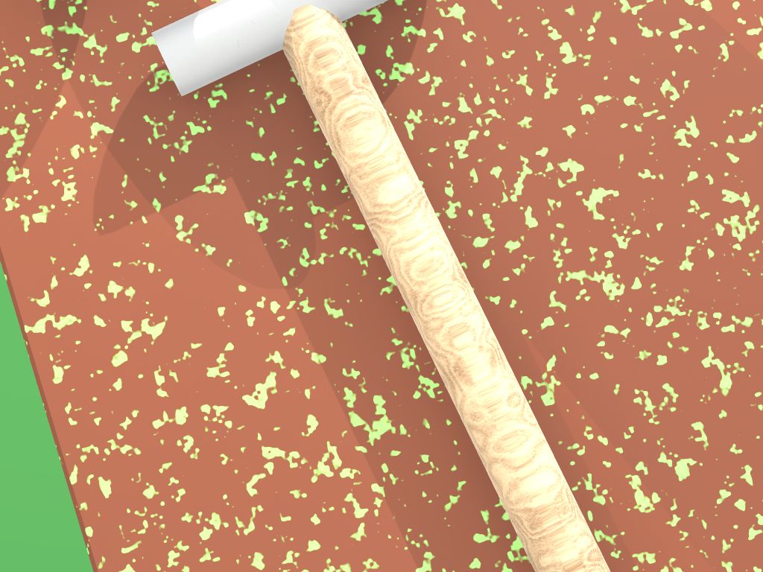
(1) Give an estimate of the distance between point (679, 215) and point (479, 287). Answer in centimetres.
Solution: 8.2 cm
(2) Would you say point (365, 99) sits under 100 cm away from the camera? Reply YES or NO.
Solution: YES
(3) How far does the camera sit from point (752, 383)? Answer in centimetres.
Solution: 65.3 cm
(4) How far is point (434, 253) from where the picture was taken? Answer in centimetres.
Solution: 63.5 cm
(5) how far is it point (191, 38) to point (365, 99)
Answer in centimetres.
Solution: 6.9 cm
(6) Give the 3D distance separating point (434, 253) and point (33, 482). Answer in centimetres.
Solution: 99.9 cm
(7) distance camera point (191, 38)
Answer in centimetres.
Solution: 64.3 cm
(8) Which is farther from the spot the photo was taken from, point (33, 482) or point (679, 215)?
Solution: point (33, 482)
